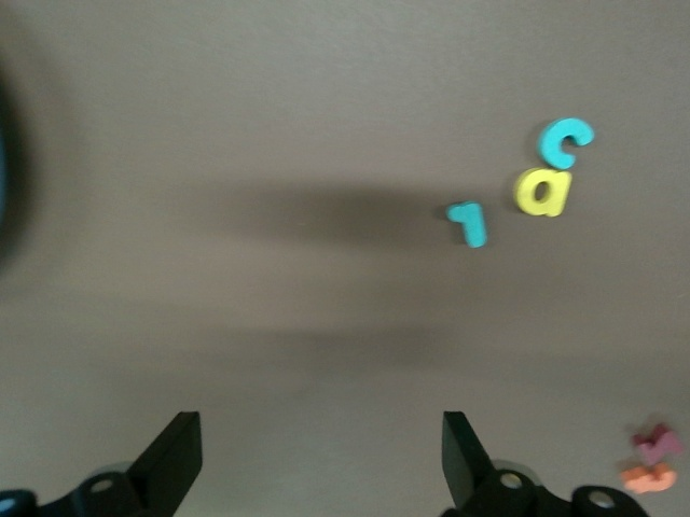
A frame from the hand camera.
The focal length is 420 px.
(1) Estimate depth: the point at (372, 304). [centimetres] Answer in a sentence.
Solution: The camera is 25.0 cm from the point at (372, 304).
(2) Estimate the camera's range to the point at (312, 298). [centimetres] Answer in a sentence.
Solution: I'd say 25.0 cm.
(3) What's the camera's distance to the point at (211, 225)? [centimetres] Tell me briefly.
Solution: Looks like 23.6 cm.
(4) Are the camera and the point at (581, 310) separated by more than 39 cm? Return a boolean.
Solution: false
(5) With the point at (467, 452) as zero, what's the depth of the point at (210, 158)? [centimetres] Answer in a sentence.
Solution: My estimate is 10.5 cm.
